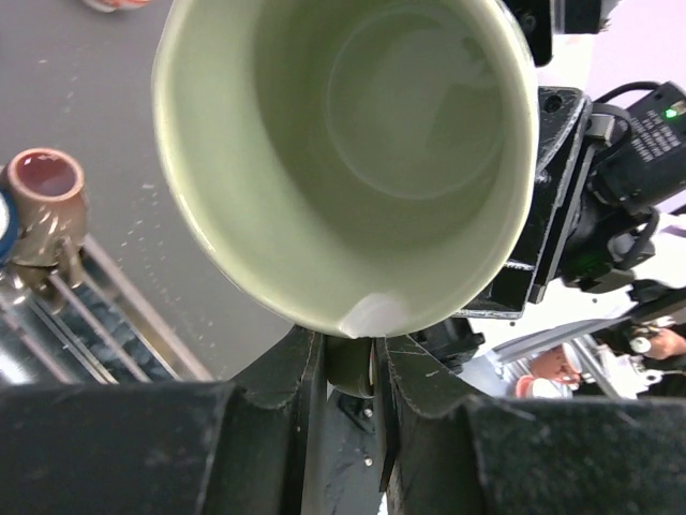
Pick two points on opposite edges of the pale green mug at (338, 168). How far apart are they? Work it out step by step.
Real span ≈ 8.4 cm
Endpoints: (164, 168), (534, 168)
Span in the image = 534 - 164 = 370 px
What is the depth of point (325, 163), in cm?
15.0
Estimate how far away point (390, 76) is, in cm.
13.9
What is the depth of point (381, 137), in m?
0.146
